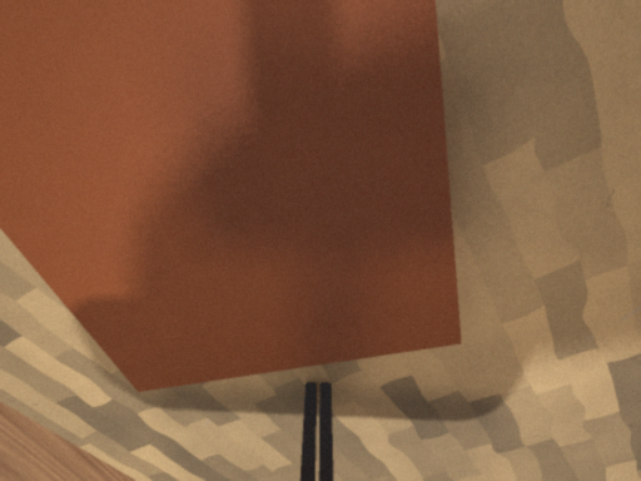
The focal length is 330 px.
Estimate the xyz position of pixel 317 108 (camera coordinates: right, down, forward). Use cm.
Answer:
(-0.1, -2.6, 6.5)

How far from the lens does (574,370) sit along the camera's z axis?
0.348ft

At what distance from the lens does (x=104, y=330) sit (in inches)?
3.86

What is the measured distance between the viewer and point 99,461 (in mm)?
147

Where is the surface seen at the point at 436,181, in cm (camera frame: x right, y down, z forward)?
(2.5, -1.3, 7.1)

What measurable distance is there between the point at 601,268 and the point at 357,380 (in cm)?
7.7

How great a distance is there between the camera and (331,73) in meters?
0.062

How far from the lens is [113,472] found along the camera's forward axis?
151 millimetres

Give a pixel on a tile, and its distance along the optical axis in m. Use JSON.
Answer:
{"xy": [232, 179], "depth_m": 0.073}

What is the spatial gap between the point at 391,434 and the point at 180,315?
9.1 centimetres

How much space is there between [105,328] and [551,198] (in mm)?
123

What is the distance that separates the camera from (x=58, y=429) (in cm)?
13.4

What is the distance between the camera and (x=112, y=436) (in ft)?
0.445

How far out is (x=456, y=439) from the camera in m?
0.128
